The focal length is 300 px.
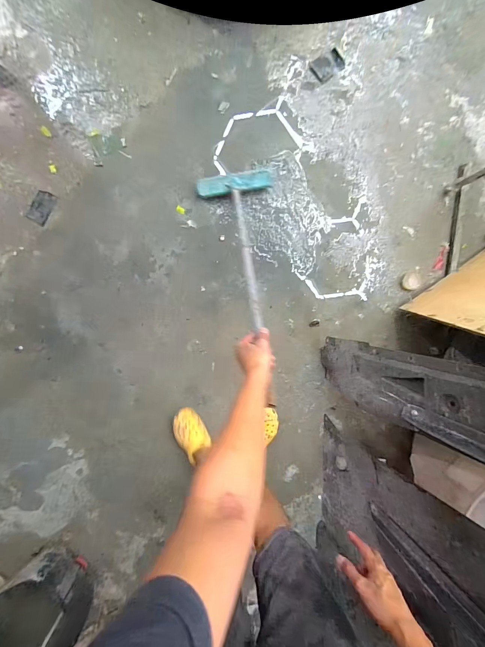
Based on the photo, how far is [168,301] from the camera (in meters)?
1.09

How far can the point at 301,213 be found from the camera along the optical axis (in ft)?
3.46

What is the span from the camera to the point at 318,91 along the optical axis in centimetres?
100.6

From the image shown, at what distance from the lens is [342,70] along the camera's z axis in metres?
0.99

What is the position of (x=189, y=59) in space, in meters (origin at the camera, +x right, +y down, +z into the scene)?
(-0.176, -0.879, 0.997)

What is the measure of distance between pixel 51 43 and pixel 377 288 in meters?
1.39

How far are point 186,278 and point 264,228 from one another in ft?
1.07

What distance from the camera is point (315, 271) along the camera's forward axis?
106.5 centimetres

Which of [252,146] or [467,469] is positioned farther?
[252,146]

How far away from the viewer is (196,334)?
3.591 feet

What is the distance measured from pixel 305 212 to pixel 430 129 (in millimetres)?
492

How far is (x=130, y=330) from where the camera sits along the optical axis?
1.09 meters

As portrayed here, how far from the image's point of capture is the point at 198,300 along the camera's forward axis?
3.541ft

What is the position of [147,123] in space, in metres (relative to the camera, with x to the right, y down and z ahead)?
(-0.324, -0.685, 1.025)

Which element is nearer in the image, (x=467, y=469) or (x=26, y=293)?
(x=467, y=469)

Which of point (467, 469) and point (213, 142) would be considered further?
point (213, 142)

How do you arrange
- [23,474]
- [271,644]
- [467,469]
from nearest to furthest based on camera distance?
[271,644]
[467,469]
[23,474]

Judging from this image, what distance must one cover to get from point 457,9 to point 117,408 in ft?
5.76

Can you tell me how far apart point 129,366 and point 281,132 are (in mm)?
981

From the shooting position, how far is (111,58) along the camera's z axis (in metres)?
1.01

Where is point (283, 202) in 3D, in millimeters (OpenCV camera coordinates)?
(144, -425, 1051)

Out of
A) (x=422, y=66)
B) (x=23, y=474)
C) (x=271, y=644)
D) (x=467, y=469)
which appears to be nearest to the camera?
(x=271, y=644)

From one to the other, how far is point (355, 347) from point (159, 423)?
2.459ft
